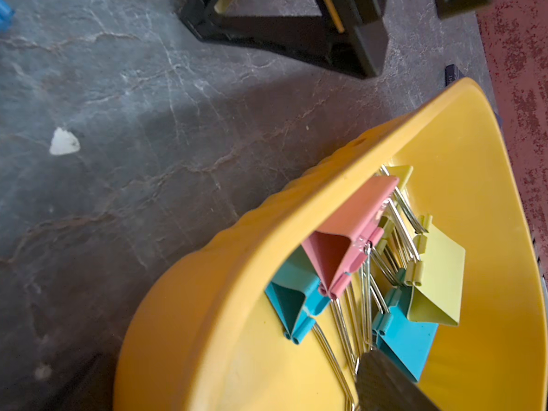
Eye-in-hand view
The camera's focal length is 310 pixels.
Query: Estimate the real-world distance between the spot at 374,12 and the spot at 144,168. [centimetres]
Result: ~8.9 centimetres
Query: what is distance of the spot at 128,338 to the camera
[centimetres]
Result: ~9.4 centimetres
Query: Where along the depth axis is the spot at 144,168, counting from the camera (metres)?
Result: ~0.111 metres
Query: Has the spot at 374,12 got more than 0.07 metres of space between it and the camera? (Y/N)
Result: Y
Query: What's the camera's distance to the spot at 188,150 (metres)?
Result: ~0.125 metres
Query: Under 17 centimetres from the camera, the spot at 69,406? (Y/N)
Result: Y
